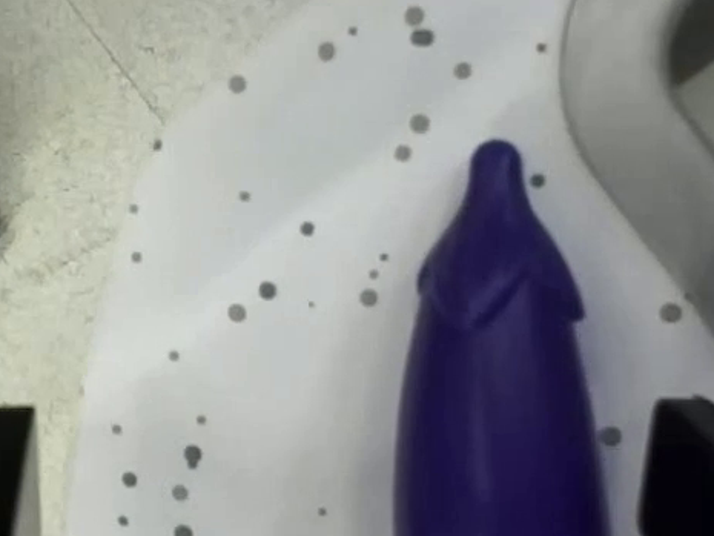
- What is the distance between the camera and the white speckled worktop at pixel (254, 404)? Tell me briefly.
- Estimated at 18.5cm.
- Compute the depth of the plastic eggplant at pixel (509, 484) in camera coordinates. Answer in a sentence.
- The plastic eggplant at pixel (509, 484) sits about 15.6cm away.
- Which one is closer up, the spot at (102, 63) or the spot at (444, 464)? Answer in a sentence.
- The closer one is the spot at (444, 464).
